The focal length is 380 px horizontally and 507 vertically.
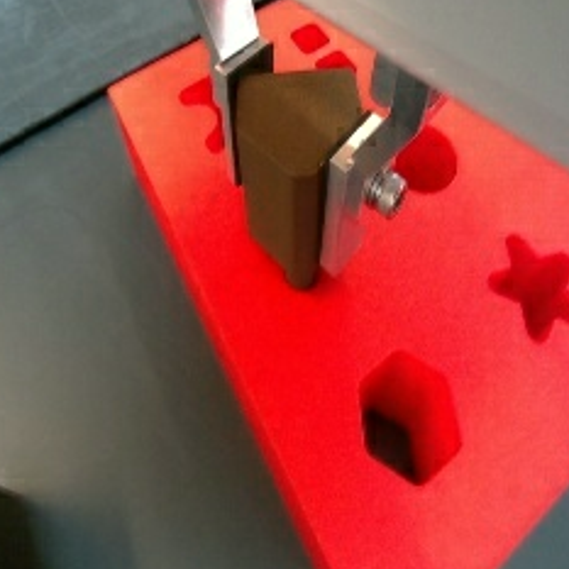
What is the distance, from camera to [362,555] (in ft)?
0.385

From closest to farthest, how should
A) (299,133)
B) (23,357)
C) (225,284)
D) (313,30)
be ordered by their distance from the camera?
1. (299,133)
2. (225,284)
3. (23,357)
4. (313,30)

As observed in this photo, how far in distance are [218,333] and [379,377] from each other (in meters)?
0.064

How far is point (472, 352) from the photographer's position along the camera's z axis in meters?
0.144

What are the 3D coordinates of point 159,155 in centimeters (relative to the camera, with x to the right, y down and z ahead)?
(-6.1, -4.8, 18.4)

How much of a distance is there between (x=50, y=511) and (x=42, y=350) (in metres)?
0.063

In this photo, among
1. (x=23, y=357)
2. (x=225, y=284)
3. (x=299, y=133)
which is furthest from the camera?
(x=23, y=357)

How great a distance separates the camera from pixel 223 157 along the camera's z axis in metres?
0.184

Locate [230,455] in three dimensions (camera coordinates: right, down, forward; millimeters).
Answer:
(-25, 60, 177)

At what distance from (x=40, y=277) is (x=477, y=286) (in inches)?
8.92

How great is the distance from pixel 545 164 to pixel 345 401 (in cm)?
13.3

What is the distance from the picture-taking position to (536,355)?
0.471 ft

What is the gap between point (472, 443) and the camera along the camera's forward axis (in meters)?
0.131

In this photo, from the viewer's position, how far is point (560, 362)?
0.467 feet

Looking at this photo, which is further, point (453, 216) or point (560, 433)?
point (453, 216)

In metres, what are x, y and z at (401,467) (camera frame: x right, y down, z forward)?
(0.052, 0.061, 0.170)

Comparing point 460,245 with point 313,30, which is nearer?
point 460,245

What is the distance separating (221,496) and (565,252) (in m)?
0.167

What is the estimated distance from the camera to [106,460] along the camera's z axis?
17.5 centimetres

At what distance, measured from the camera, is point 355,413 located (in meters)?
0.135

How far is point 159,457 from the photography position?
0.577 ft

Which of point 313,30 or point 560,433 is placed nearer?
point 560,433

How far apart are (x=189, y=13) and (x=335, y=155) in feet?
0.798
